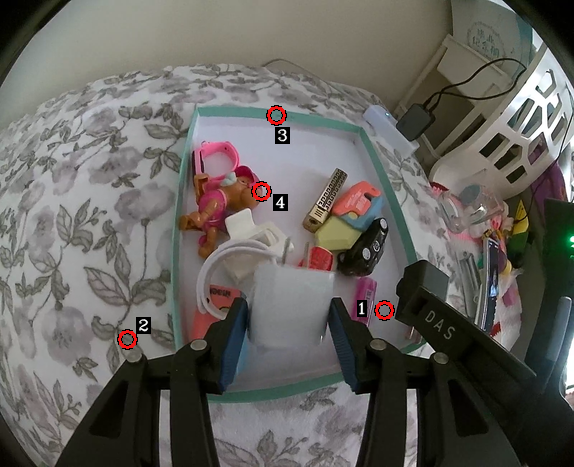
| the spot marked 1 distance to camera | 20.4 cm |
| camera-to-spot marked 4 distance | 18.0 cm |
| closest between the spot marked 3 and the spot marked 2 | The spot marked 2 |
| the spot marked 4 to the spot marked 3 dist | 13.6 cm |
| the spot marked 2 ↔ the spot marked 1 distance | 24.2 cm |
